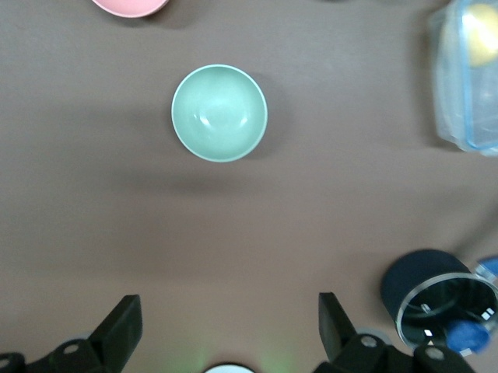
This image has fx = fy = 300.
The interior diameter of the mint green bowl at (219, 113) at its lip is 12.5 centimetres.
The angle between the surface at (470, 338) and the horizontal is 3°.
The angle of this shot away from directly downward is 19°.
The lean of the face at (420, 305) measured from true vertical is 71°.
